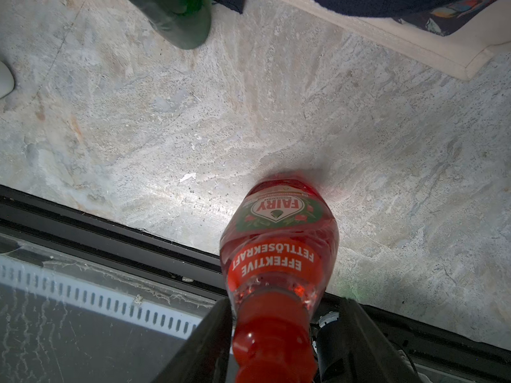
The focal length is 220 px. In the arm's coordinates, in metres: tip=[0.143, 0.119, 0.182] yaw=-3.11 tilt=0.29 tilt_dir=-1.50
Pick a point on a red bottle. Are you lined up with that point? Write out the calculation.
Red bottle: pixel (268, 283)
Going straight down, the gripper lands at: (282, 312)
Gap right in the image ≈ -0.007 m
Gap up in the image ≈ 0.004 m
Image right, in the arm's axes = (cos(yaw), sin(yaw)) = (cos(-3.11), sin(-3.11)) = (-1.000, -0.032)
Image up, in the arm's axes = (-sin(yaw), cos(yaw)) = (0.032, -1.000)
Move = gap right × image right + gap up × image up = -0.007 × (-1.000, -0.032) + 0.004 × (0.032, -1.000) = (0.007, -0.004) m
New position = tip + move = (0.143, 0.119) + (0.007, -0.004) = (0.150, 0.115) m
Length of the move = √(0.007² + (-0.004)²) = 0.008 m
Lined up (within 0.02 m)? 0.008 < 0.02, so yes
